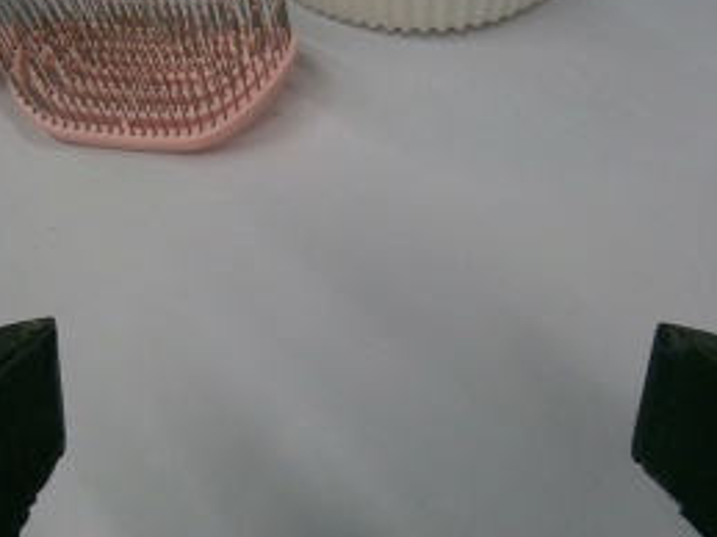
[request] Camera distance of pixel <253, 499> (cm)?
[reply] About 14.2 cm
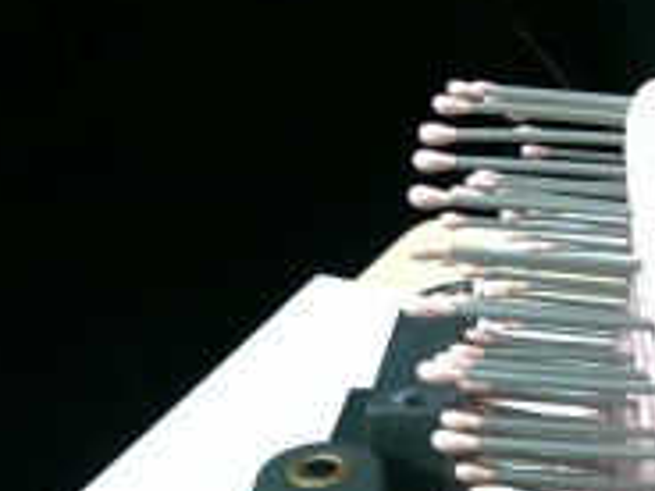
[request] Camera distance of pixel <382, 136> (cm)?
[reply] About 121.7 cm
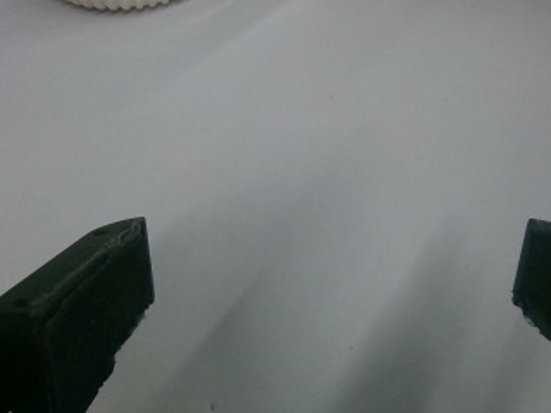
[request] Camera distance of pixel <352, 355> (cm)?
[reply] About 11.6 cm
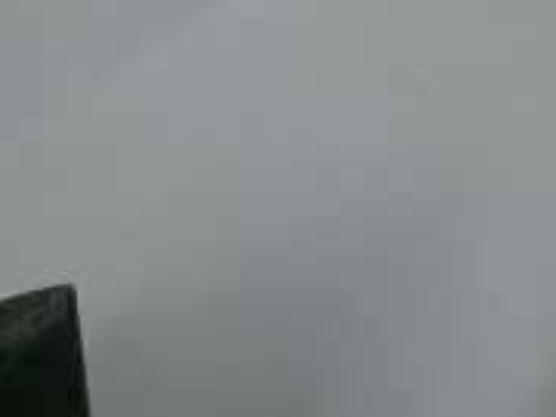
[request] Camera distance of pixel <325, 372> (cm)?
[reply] About 13.4 cm
